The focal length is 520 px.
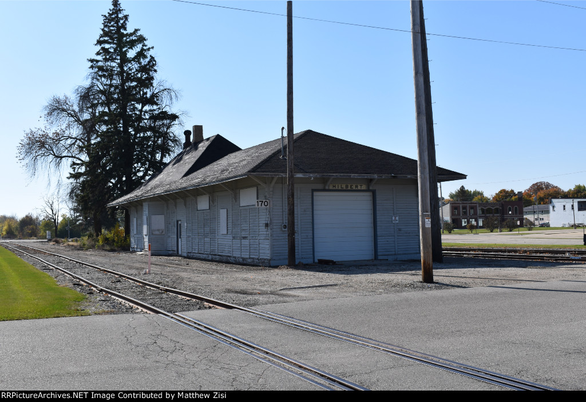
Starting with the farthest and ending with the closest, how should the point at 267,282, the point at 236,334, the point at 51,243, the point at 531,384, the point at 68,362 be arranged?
the point at 51,243 > the point at 267,282 > the point at 236,334 > the point at 68,362 > the point at 531,384

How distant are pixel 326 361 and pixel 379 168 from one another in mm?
17906

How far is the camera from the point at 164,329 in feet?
27.4

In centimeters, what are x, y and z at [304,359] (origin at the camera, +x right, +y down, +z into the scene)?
(13, 190, 627)

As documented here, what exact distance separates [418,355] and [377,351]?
525mm

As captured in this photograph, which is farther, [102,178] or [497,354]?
[102,178]

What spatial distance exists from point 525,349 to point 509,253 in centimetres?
2143

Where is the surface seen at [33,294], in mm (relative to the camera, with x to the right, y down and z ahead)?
(-6325, 2287, 12773)

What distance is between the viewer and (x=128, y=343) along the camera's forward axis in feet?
23.8

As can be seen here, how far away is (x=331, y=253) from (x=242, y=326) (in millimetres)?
14610

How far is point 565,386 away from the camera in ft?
16.7

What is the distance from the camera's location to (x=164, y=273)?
19.3 meters

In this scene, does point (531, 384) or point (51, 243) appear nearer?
point (531, 384)

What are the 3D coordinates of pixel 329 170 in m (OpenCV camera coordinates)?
(1.57, -1.31, 22.23)

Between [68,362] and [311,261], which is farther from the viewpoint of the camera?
[311,261]

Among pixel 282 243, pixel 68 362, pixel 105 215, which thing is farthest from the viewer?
pixel 105 215

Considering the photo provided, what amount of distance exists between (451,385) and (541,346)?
2.27m

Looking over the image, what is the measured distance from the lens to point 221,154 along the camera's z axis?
38188 mm

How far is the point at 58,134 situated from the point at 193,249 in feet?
92.1

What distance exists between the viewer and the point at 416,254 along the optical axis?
24578 millimetres

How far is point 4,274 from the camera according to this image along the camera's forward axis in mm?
20203

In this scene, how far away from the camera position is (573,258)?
858 inches

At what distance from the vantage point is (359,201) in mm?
23625
